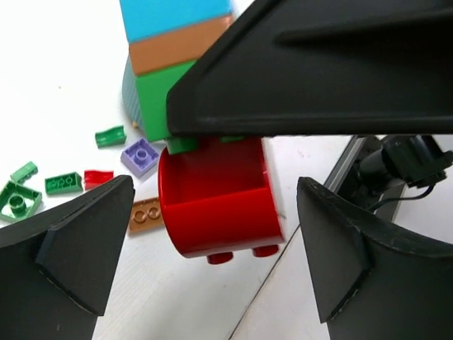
Input: If some code reports x(the red lego at [219, 210]) < x(the small purple brick at [140, 156]) for this photo, which way across the image, right or left, does its x-axis run?
Output: left
Input: Suppose the small purple brick at [140, 156] stays put and the red lego at [219, 210] gets nudged away from it. Seen from the camera, does the red lego at [219, 210] slide right or left?
Output: right
Input: In a nearest-first ordering of the red lego at [219, 210] and the small purple brick at [140, 156] by distance from the camera, would placing the small purple brick at [140, 156] second be correct or wrong?
Output: correct
Input: Which fits the blank to make this true, farther from or closer to: 'the red lego at [219, 210] is ___ the camera than the small purple brick at [140, 156]'?
Output: closer to
